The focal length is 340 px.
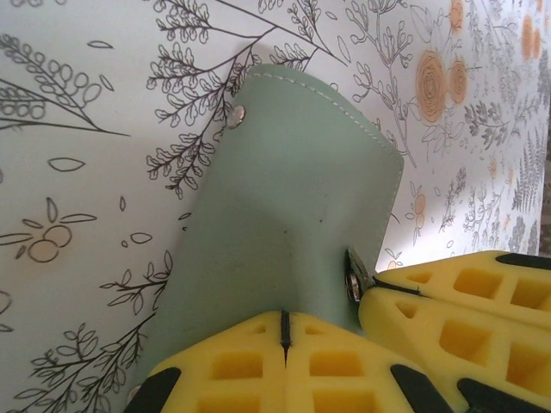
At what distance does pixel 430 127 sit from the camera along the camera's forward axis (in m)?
0.19

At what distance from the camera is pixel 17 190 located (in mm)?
66

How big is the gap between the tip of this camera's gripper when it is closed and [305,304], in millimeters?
10

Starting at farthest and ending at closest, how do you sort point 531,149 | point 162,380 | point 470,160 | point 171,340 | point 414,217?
1. point 531,149
2. point 470,160
3. point 414,217
4. point 171,340
5. point 162,380

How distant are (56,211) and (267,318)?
5.4 cm

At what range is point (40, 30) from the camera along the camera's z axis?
0.217ft

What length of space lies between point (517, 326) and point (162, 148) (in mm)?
95

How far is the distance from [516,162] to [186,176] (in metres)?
0.35

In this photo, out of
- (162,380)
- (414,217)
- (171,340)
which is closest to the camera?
(162,380)

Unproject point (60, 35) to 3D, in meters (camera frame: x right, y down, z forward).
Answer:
(-0.045, -0.035, 0.068)

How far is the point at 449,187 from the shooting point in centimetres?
21.7

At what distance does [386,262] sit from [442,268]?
7.3 centimetres

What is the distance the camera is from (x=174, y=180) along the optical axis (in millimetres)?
88

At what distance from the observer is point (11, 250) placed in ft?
0.22

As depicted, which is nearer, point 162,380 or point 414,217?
point 162,380

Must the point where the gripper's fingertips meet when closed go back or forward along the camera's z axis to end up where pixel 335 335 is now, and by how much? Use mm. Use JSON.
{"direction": "back", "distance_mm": 18}

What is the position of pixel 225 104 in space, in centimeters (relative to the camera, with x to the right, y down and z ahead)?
(-1.5, -3.0, 9.7)

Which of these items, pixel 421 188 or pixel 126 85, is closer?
pixel 126 85

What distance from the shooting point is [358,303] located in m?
0.11

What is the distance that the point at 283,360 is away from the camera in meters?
0.07

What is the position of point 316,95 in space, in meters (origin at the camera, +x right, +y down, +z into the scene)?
(0.011, -0.032, 0.096)

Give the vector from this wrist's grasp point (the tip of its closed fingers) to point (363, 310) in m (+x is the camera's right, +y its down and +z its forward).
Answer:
(0.024, -0.003, 0.009)

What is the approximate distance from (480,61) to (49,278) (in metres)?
0.28

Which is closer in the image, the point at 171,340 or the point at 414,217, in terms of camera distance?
the point at 171,340

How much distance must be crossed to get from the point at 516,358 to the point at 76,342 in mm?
99

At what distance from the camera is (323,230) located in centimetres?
10.1

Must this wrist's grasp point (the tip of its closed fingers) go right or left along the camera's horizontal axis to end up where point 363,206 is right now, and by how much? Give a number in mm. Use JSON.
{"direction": "right", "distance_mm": 27}
